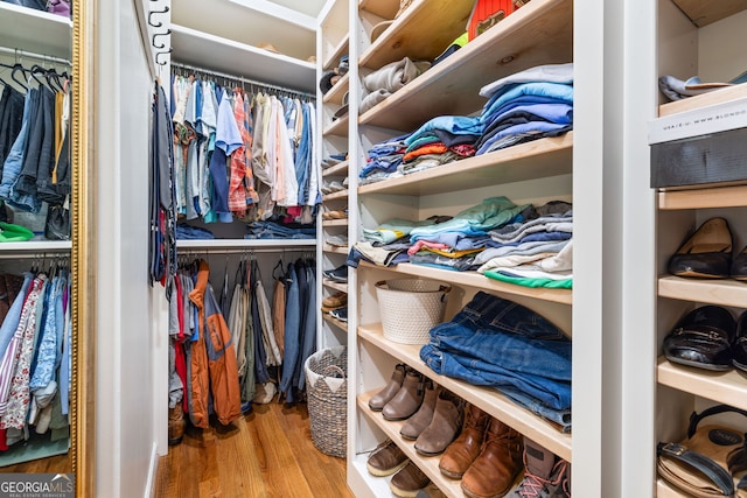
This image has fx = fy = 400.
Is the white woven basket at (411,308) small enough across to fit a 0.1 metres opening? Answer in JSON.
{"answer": false}

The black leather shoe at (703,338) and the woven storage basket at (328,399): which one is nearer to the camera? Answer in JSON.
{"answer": "black leather shoe"}

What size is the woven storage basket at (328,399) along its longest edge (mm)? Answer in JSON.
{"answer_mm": 514}

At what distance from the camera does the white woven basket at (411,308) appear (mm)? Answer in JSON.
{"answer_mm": 1481}

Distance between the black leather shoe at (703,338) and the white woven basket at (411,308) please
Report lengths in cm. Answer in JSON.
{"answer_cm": 85}

